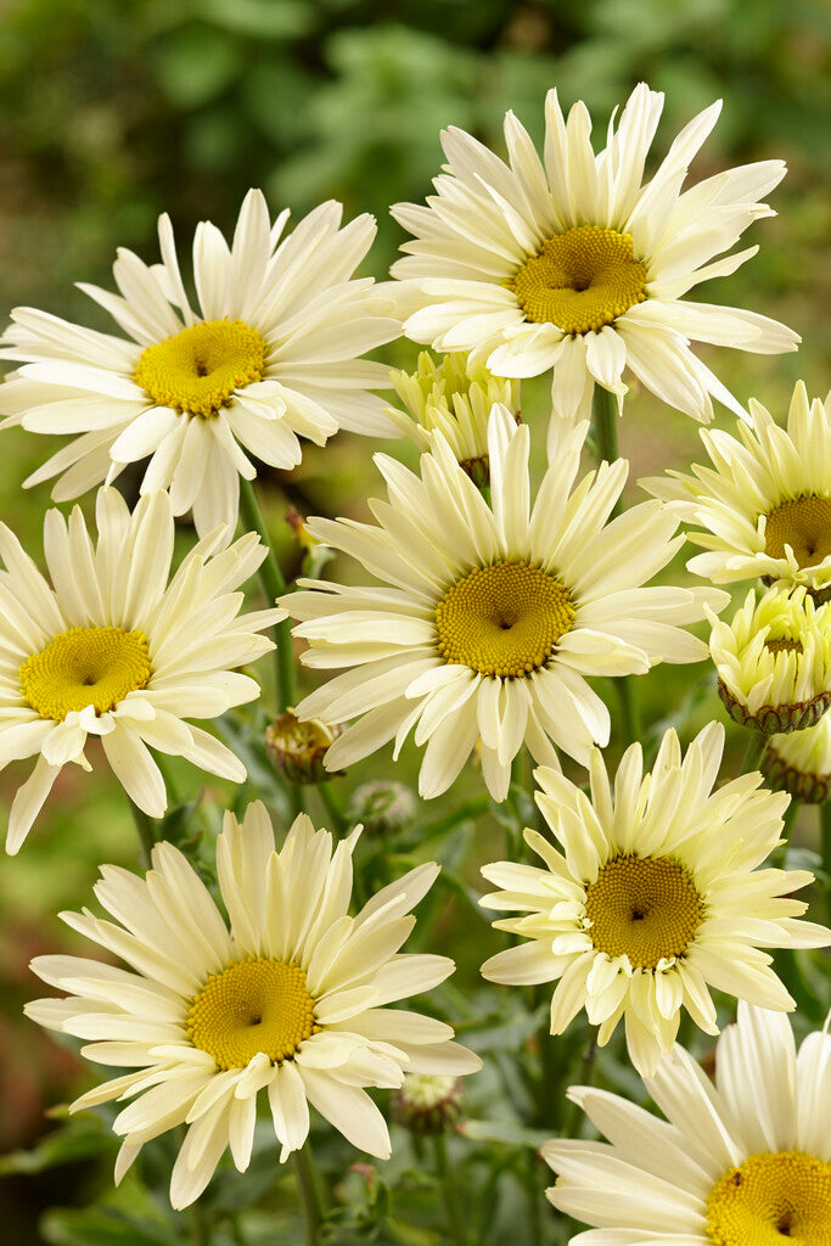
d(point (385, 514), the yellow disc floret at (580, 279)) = 7.1cm
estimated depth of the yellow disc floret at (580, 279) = 43.2cm
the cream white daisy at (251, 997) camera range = 40.0cm
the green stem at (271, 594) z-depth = 43.0cm
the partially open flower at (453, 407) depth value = 42.4cm
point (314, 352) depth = 43.4cm
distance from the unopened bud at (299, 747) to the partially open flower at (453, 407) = 7.6cm
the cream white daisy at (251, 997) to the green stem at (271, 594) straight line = 8.3cm
